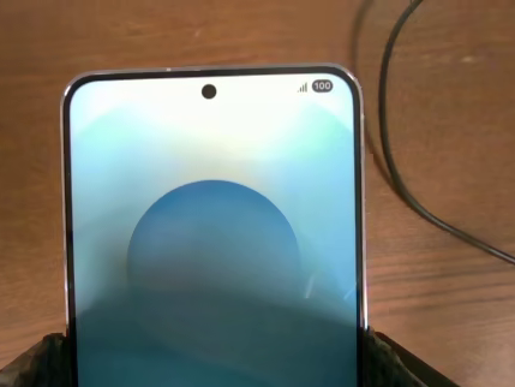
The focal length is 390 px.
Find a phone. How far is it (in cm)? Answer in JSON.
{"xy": [213, 154], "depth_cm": 9.2}
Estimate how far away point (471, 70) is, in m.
0.275
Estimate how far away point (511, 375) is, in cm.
25.4
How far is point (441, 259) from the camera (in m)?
0.259
